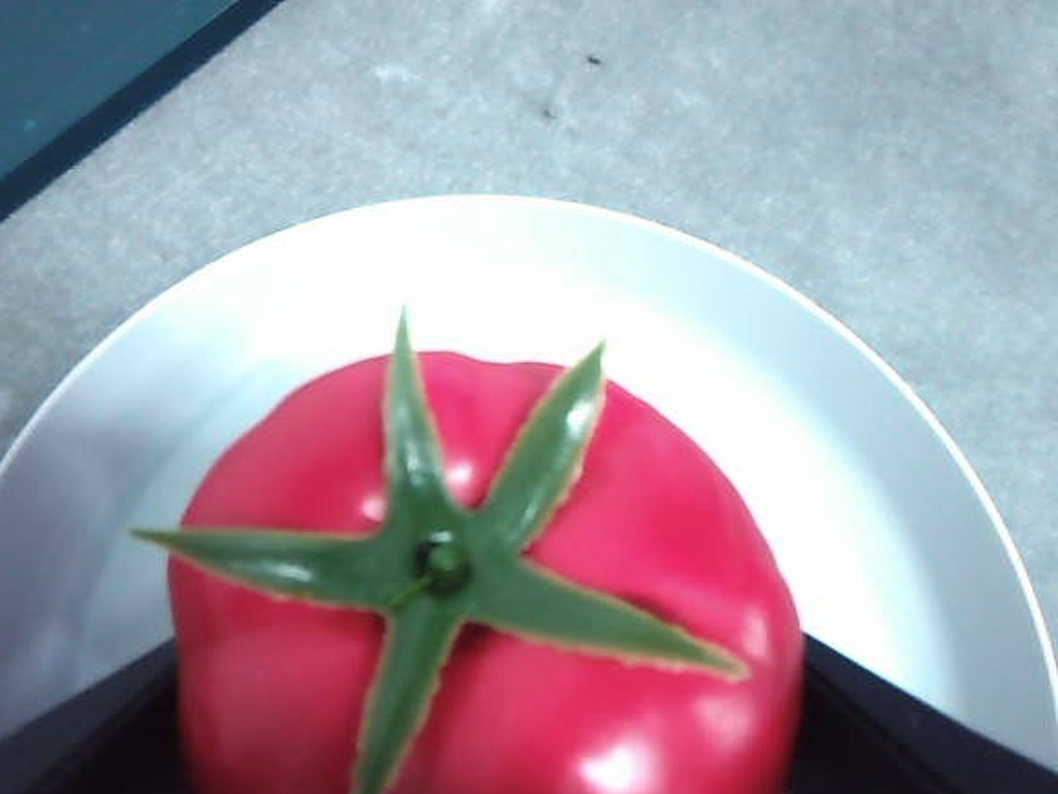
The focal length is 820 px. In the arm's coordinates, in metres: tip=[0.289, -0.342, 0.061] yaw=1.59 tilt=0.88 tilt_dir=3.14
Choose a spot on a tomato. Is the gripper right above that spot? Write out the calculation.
Tomato: pixel (554, 756)
Where the gripper would land: (495, 636)
Error right in the picture ≈ 0.004 m
Error up in the picture ≈ -0.023 m
Picture right, in the arm's axes = (cos(yaw), sin(yaw)) = (cos(1.59), sin(1.59)) = (-0.019, 1.000)
Picture up, in the arm's axes = (-sin(yaw), cos(yaw)) = (-1.000, -0.019)
Move = error right × picture right + error up × picture up = 0.004 × (-0.019, 1.000) + (-0.023) × (-1.000, -0.019) = (0.023, 0.004) m
Target = tip + move = (0.289, -0.342) + (0.023, 0.004) = (0.312, -0.338) m
Length of the move = √(0.023² + 0.004²) = 0.023 m
Lined up (within 0.02 m)? 0.023 ≥ 0.02, so no
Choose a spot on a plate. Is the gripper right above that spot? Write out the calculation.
Plate: pixel (885, 532)
Where the gripper would land: (495, 636)
Error right in the picture ≈ 0.080 m
Error up in the picture ≈ 0.031 m
Picture right, in the arm's axes = (cos(yaw), sin(yaw)) = (cos(1.59), sin(1.59)) = (-0.019, 1.000)
Picture up, in the arm's axes = (-sin(yaw), cos(yaw)) = (-1.000, -0.019)
Move = error right × picture right + error up × picture up = 0.080 × (-0.019, 1.000) + 0.031 × (-1.000, -0.019) = (-0.033, 0.079) m
Target = tip + move = (0.289, -0.342) + (-0.033, 0.079) = (0.256, -0.263) m
Length of the move = √((-0.033)² + 0.079²) = 0.086 m
Lined up (within 0.02 m)? 0.086 ≥ 0.02, so no
